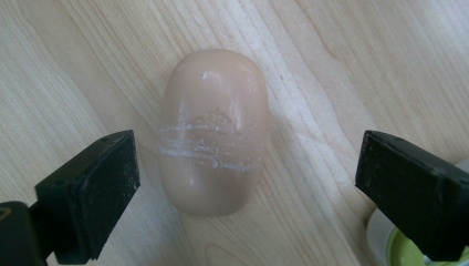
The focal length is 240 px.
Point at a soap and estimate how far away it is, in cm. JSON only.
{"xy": [216, 109], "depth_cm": 12.0}
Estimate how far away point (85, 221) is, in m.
0.061
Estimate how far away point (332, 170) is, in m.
0.151
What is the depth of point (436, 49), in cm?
14.6
